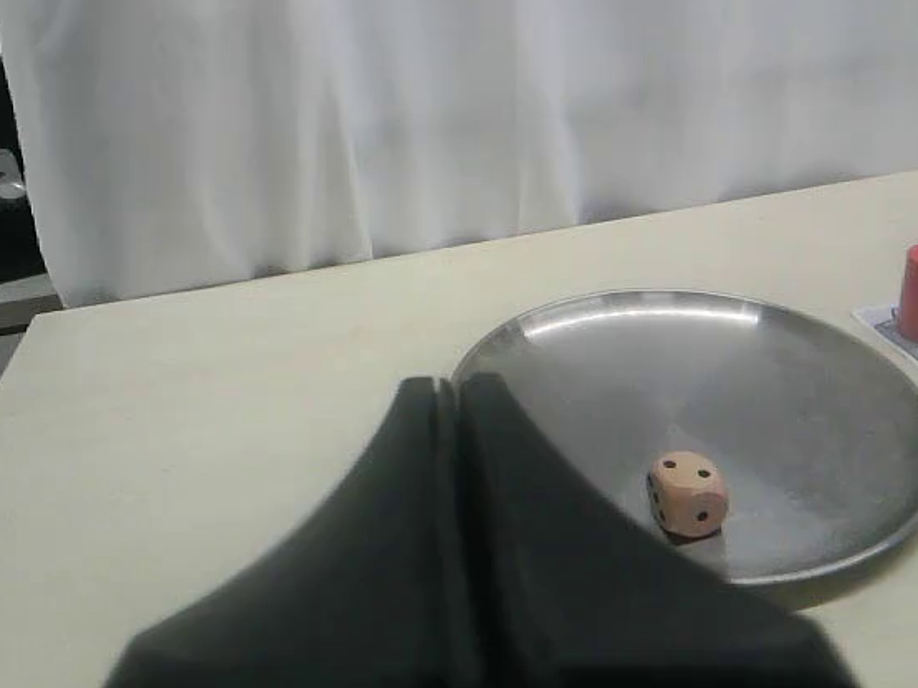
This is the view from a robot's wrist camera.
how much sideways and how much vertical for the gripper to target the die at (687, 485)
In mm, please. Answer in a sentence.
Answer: The gripper is lined up with the die at (687, 485) once it moves 104 millimetres right and 154 millimetres down.
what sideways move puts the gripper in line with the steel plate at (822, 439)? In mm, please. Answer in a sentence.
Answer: Centering the tool tip on the steel plate calls for a sideways translation of 192 millimetres right.
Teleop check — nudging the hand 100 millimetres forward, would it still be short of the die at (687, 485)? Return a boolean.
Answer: true
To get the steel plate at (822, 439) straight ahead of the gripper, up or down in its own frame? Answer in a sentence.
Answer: In the gripper frame, pointing straight at the steel plate at (822, 439) requires the gripper to move down.
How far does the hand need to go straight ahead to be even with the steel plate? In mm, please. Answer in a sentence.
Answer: In the gripper's forward direction, the gap from the tips to the steel plate measures 266 millimetres.
